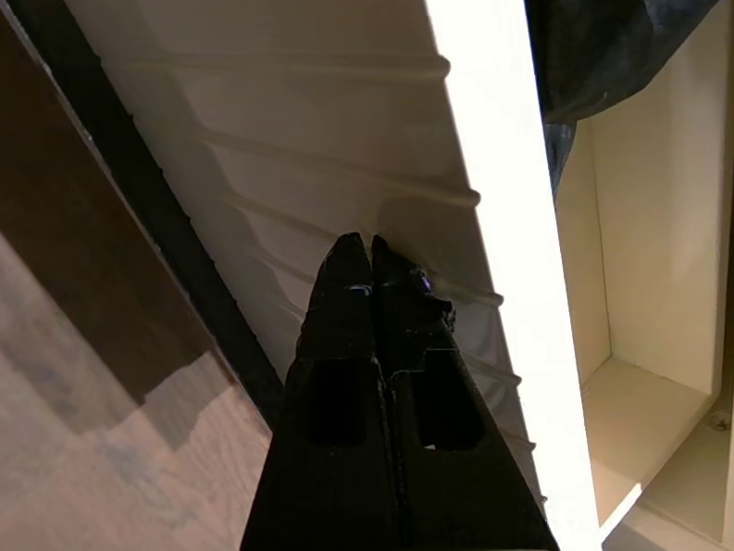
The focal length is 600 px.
From where the picture was taken, the spot at pixel [678, 353] is about 39 centimeters away.
From where the picture was taken, the spot at pixel [648, 524] is about 36 centimeters away.
From where the picture was taken, the spot at pixel [93, 259] is about 47 centimeters away.
From where the picture was taken, the spot at pixel [162, 406] is about 55 centimeters away.
